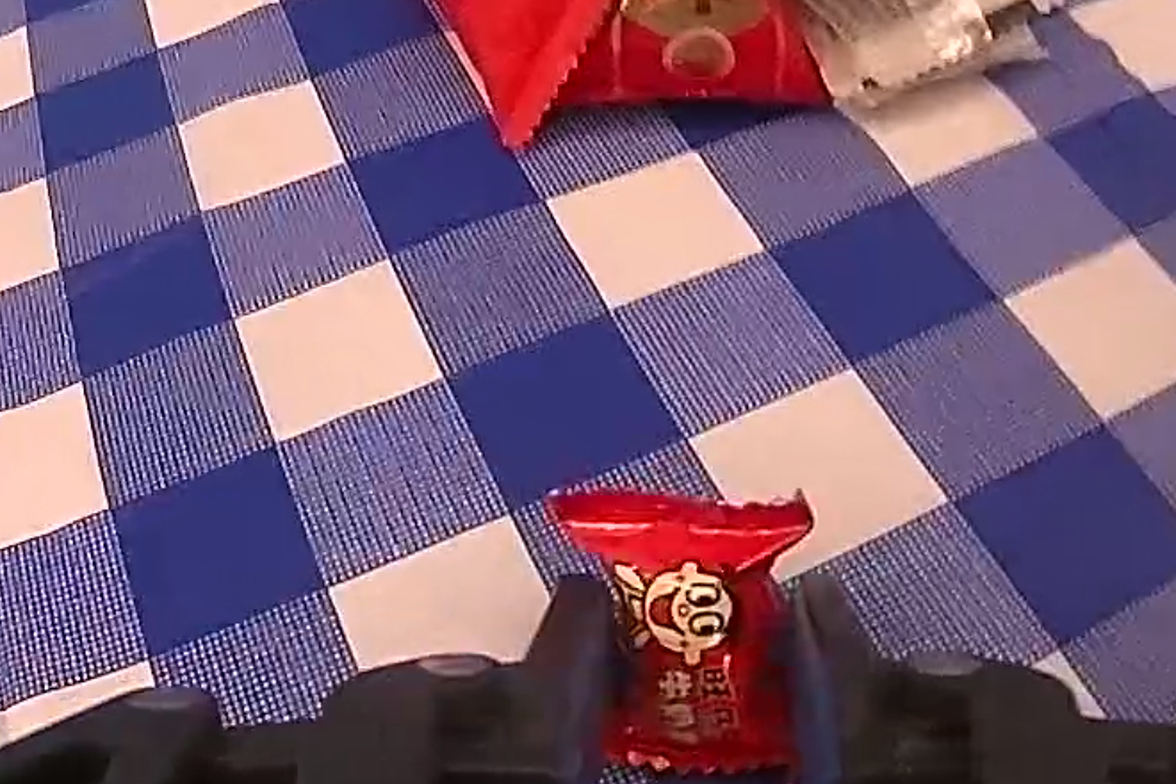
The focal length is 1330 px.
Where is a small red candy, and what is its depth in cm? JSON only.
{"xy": [685, 619], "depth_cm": 14.5}
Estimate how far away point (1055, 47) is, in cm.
25.1
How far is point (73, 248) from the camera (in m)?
0.222
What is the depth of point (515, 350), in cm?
20.6
